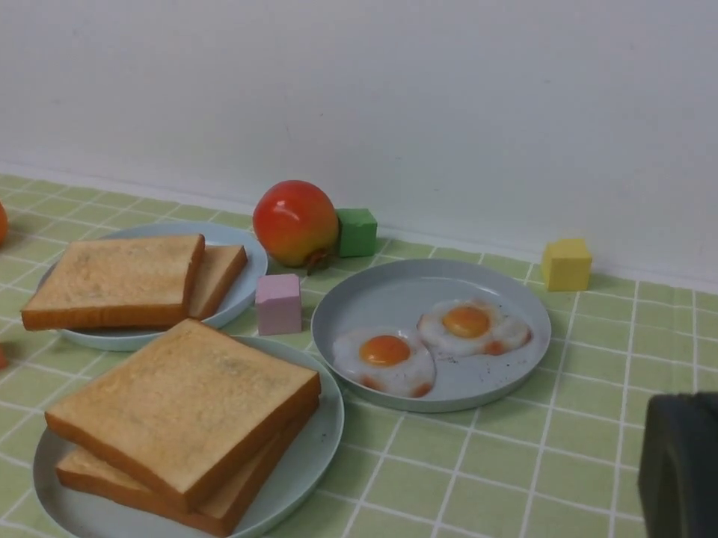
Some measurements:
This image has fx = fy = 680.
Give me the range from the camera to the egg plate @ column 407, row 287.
0.603m
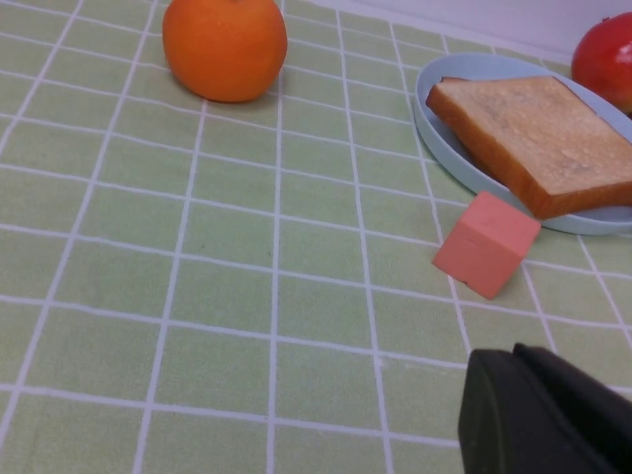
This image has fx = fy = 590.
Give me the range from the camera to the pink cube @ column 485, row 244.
0.295m
